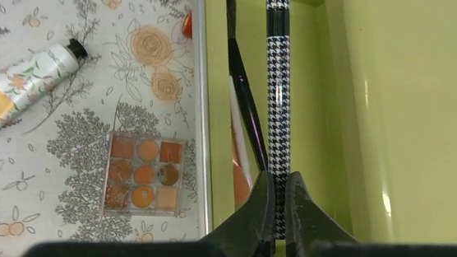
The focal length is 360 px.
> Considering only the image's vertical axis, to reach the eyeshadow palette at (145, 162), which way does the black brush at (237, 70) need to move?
down
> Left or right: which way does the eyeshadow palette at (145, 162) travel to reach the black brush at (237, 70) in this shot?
right
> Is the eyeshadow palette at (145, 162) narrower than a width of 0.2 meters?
yes
